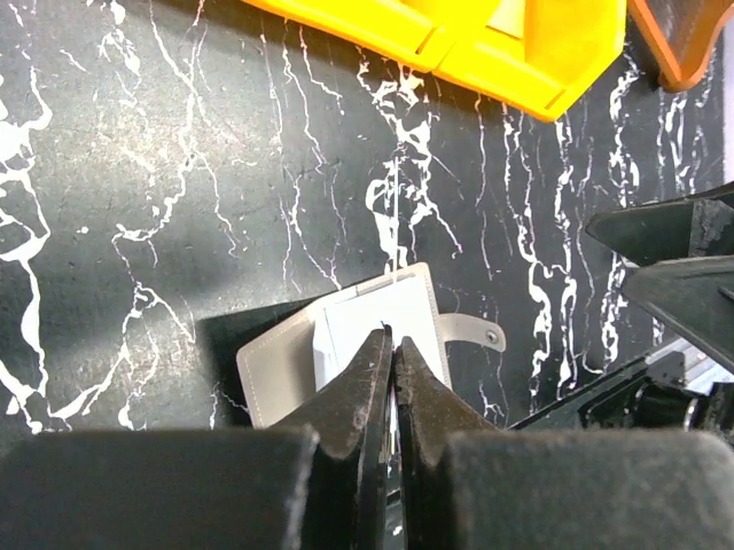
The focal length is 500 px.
Input: what depth is point [83, 65] at
[1] 11.2 cm
[2] 5.5 cm
[3] 23.0 cm
Output: 3
Input: Depth difference? point [329, 174] vs. point [98, 120].
[1] 13.0 cm
[2] 6.6 cm
[3] 50.1 cm
[4] 25.5 cm
Output: 2
Input: Give an estimate of the distance between point [98, 120] and point [83, 65].
Output: 2.4 cm
Input: I want to know how far point [704, 201] is from the camera.
[1] 36.3 cm
[2] 25.5 cm
Output: 2
Input: What's the camera's distance to point [351, 384]?
[1] 9.9 cm
[2] 6.4 cm
Output: 1
Input: Need depth of point [496, 80] from the camera.
[1] 31.9 cm
[2] 8.9 cm
[3] 16.9 cm
Output: 1
